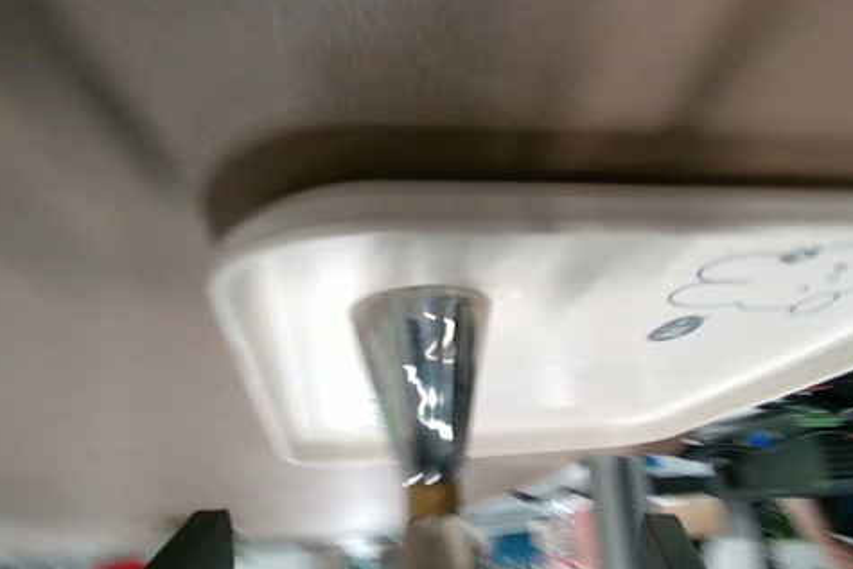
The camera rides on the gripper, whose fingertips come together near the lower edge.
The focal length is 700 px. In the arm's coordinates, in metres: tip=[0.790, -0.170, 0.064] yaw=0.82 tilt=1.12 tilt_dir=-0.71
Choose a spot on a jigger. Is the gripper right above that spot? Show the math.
Jigger: at (421, 332)
Where the gripper would land: (436, 554)
Error right in the picture ≈ 0.001 m
Error up in the picture ≈ 0.006 m
Picture right, in the arm's axes = (cos(yaw), sin(yaw)) = (cos(0.82), sin(0.82)) = (0.682, 0.731)
Picture up, in the arm's axes = (-sin(yaw), cos(yaw)) = (-0.731, 0.682)
Move = error right × picture right + error up × picture up = 0.001 × (0.682, 0.731) + 0.006 × (-0.731, 0.682) = (-0.004, 0.005) m
New position = tip + move = (0.790, -0.170) + (-0.004, 0.005) = (0.786, -0.165) m
Length of the move = √((-0.004)² + 0.005²) = 0.006 m
Lined up (within 0.02 m)? 0.006 < 0.02, so yes
